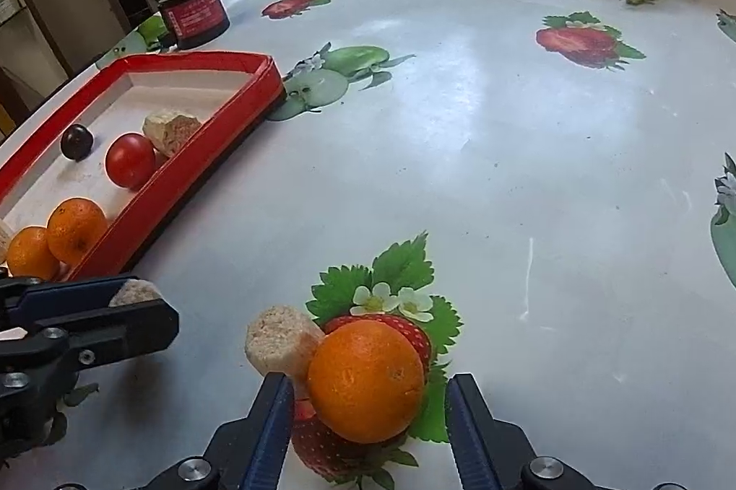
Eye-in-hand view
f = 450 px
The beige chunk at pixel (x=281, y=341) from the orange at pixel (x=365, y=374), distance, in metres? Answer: 0.028 metres.
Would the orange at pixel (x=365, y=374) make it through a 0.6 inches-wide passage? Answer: No.
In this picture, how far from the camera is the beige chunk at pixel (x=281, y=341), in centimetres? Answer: 13.0 centimetres.
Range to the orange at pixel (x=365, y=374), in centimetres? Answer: 11.8 centimetres.
